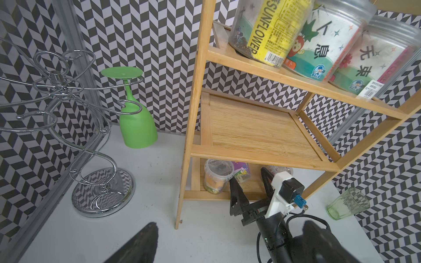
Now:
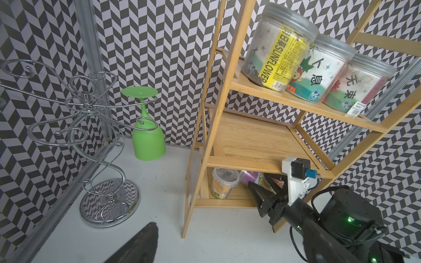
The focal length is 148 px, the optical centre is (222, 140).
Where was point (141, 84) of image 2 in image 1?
[129, 66]
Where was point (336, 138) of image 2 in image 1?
[340, 122]
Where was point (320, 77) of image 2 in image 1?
[326, 47]
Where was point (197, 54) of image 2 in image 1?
[188, 31]
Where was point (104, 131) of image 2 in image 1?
[94, 119]
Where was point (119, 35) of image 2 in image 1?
[98, 9]
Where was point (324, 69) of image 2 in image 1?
[331, 36]
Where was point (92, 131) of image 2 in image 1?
[81, 119]
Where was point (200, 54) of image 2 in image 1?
[191, 30]
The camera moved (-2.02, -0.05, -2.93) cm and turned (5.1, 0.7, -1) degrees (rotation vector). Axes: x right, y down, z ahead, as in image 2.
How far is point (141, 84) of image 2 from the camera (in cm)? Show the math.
Match in image 1: (129, 66)
Lens distortion: small, but non-square pixels can throw off triangulation
Depth ≈ 57.0 cm
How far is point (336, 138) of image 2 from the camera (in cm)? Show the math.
Match in image 1: (340, 122)
Lens distortion: small
With the camera's turn undone = (340, 122) rotated by (-5.1, -0.7, 1) degrees = (337, 137)
Shift in x = 337 - 336 = 1 px, too small to triangulate
Depth ≈ 86.2 cm
